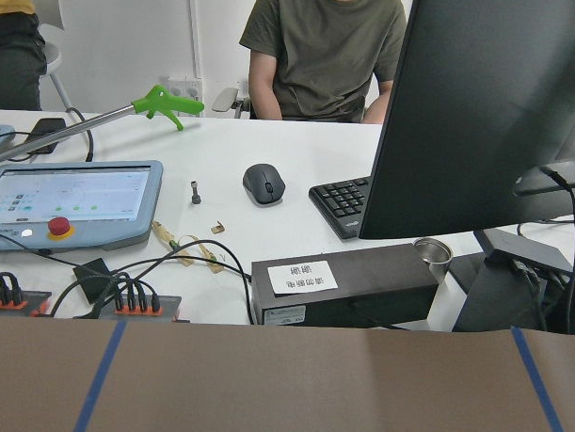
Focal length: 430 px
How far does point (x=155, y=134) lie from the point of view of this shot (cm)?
Maybe 101.5 centimeters.
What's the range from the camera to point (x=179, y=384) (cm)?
Estimated at 40.7 centimeters.
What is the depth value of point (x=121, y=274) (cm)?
Somewhere near 61.6 centimeters.
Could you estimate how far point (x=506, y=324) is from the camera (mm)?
550 millimeters.
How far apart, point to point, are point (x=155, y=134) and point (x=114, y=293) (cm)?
53.2 centimeters
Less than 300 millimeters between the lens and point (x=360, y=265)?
Nope
